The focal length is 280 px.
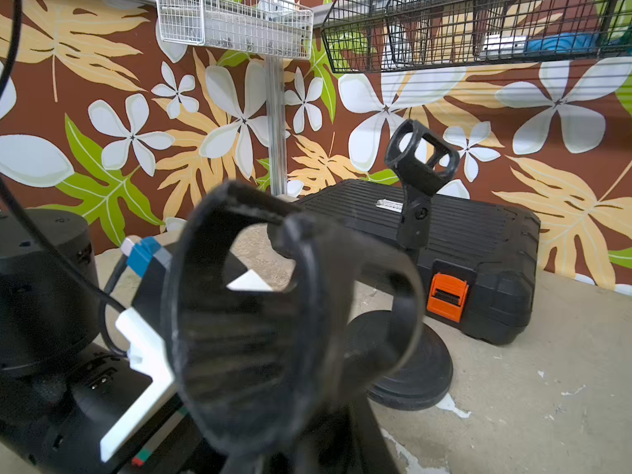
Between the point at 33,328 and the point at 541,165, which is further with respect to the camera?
the point at 541,165

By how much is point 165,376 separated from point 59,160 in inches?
21.61

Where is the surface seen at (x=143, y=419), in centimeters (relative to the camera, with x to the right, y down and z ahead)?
(-6.7, 6.6, 10.4)

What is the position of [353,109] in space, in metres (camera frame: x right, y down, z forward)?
(0.083, -0.269, 0.634)

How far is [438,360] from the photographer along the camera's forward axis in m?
0.274

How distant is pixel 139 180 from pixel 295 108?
1.373ft

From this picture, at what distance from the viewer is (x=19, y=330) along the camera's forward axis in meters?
0.117

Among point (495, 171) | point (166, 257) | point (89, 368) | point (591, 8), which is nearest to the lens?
point (166, 257)

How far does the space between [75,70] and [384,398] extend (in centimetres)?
63.1

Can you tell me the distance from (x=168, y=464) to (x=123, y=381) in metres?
0.059

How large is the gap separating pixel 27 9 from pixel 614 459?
0.812 meters

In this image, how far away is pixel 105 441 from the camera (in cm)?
10.7

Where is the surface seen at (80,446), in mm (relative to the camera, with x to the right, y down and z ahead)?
(-107, 89, 120)

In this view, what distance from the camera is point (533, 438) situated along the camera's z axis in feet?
0.766

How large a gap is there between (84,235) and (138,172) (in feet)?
1.624

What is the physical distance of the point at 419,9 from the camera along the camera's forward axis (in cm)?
47.9

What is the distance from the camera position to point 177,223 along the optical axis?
643 mm

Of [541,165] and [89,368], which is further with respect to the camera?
[541,165]

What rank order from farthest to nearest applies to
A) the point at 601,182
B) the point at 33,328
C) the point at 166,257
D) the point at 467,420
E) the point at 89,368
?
the point at 601,182 > the point at 467,420 > the point at 89,368 > the point at 33,328 > the point at 166,257

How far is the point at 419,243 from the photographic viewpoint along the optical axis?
234mm

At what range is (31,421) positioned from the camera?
12.7 centimetres

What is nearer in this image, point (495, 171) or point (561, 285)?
point (561, 285)

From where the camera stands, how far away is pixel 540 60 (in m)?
0.332
